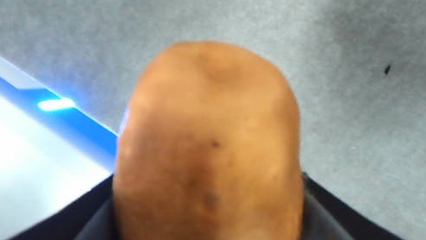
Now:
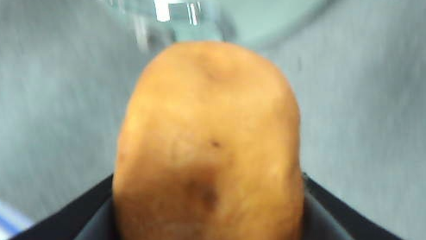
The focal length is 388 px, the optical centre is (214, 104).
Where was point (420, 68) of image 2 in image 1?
out of view
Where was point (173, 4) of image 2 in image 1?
out of view
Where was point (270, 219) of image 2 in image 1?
moved
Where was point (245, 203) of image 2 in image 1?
moved
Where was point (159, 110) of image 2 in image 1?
moved
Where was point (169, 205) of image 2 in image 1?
moved
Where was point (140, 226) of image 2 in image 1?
on the gripper
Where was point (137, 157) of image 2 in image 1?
moved
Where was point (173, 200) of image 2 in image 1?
moved
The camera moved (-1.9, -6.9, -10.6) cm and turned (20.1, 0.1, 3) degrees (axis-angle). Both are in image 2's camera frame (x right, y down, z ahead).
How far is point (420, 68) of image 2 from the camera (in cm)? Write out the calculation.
In image 1: out of view, so can't triangulate
Estimated depth: about 33.5 cm
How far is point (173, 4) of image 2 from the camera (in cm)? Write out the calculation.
In image 1: out of view, so can't triangulate
Estimated depth: about 25.4 cm
